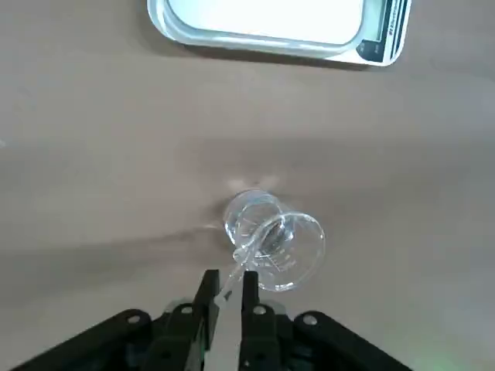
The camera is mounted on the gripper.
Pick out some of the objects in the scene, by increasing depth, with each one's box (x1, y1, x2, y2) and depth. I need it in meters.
- white digital scale: [148, 0, 411, 66]; 0.217 m
- clear glass beaker: [222, 189, 326, 294]; 0.257 m

